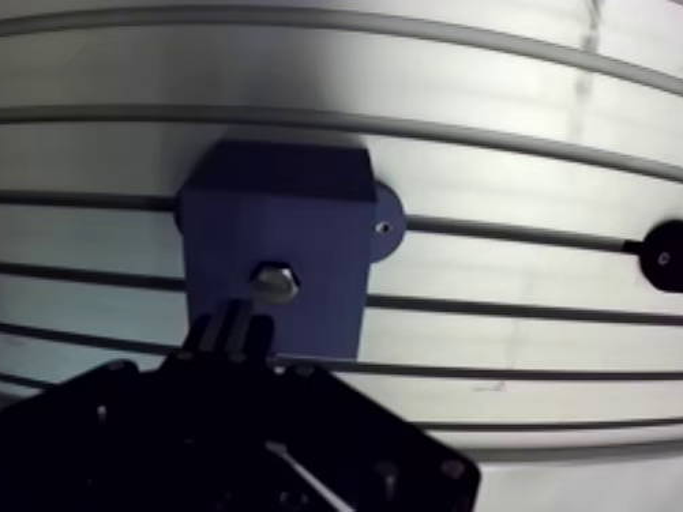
Say whether point x=214, y=64 is located less than 16 centimeters from the camera that shot this. Format: JSON
Answer: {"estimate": false}
Estimate how far point x=668, y=339 lies from point x=93, y=82 in the physical scene. Answer in cm. No need to be exact. Format: JSON
Answer: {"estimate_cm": 39}
am i right that point x=524, y=323 is further from camera than point x=562, y=433
Format: JSON
Answer: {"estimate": false}
Distance, point x=149, y=315 to point x=524, y=323 in cm? No need to be exact. Format: JSON
Answer: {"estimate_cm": 23}
Please tell me the depth of point x=149, y=315 as seen from the camera. Answer in cm. No need to be exact. Format: JSON
Answer: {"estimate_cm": 30}
